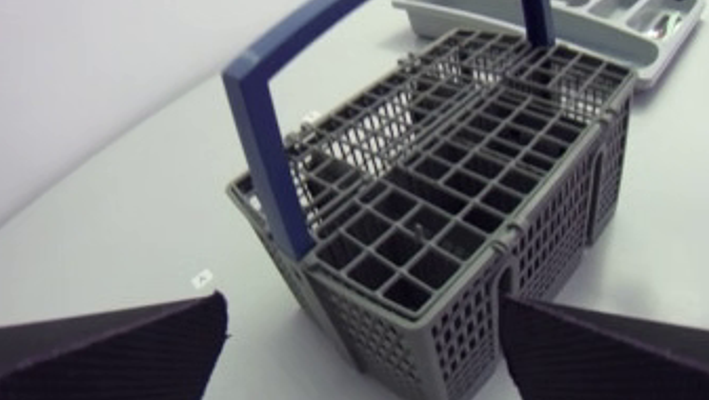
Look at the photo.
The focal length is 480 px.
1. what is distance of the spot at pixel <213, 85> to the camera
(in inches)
around 26.7 inches
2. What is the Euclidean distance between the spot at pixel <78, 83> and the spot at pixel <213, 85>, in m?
around 0.205 metres
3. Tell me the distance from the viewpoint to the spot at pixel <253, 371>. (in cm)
around 31.0 centimetres
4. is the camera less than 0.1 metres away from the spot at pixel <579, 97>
no
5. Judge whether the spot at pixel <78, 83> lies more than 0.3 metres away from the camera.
yes
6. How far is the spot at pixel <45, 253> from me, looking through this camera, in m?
around 0.479 metres
